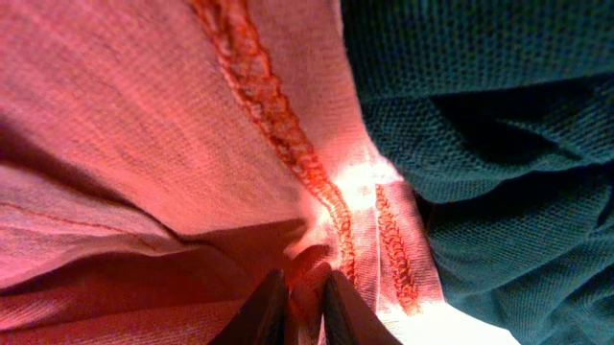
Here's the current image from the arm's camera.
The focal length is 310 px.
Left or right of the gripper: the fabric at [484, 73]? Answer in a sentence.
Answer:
To line up with the fabric at [484, 73], the gripper must shift right.
